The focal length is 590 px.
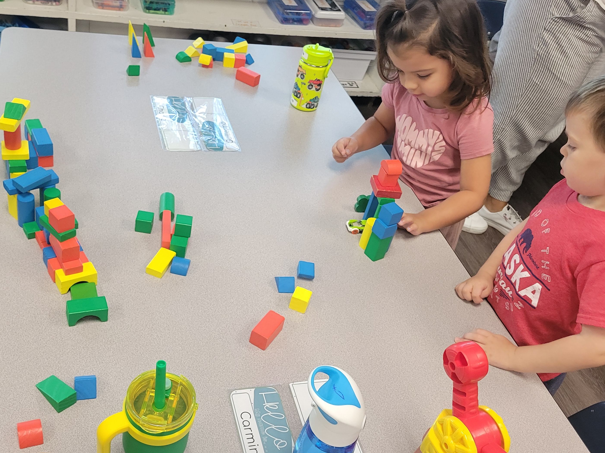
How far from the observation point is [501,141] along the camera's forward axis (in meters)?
2.16

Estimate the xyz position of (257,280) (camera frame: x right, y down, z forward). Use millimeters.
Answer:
(-70, 84, 916)

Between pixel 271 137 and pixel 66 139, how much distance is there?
42 centimetres

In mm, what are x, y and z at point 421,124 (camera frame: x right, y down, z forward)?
(250, -215, 1274)

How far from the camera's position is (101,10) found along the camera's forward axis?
230 cm

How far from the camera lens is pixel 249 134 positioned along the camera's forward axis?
1.28m

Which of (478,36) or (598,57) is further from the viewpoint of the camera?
(598,57)

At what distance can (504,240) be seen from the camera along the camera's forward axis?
1144mm

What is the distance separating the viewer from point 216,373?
757mm

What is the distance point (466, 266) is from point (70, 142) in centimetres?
147

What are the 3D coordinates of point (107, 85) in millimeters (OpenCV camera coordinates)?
(-444, -321, 1334)

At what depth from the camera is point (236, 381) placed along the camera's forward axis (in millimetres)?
753

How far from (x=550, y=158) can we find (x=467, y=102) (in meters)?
1.93

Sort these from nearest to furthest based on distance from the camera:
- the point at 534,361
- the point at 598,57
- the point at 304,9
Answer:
the point at 534,361 → the point at 598,57 → the point at 304,9

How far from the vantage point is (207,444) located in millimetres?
676

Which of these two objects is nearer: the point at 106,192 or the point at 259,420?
the point at 259,420

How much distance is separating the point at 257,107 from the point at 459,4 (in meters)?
0.50

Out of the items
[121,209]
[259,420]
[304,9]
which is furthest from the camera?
[304,9]

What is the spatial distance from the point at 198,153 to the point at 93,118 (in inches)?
9.3

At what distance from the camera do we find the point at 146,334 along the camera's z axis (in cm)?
79

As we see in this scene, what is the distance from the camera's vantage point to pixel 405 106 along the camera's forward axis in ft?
4.31

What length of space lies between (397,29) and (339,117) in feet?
1.16

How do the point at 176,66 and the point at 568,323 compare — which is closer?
the point at 568,323
